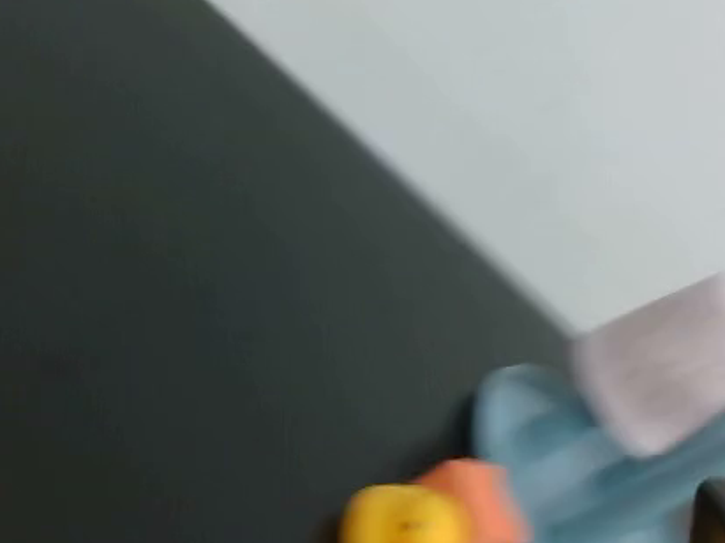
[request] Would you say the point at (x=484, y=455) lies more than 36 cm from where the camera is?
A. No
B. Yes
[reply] B
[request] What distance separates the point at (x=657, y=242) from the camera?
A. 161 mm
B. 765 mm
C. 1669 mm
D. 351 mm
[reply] B
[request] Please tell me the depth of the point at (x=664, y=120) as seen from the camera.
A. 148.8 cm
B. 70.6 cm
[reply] B
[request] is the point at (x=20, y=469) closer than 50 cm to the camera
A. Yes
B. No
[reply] A
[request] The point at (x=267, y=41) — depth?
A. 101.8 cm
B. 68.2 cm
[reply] B
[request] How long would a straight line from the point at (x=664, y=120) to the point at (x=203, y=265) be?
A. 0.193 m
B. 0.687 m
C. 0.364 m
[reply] C
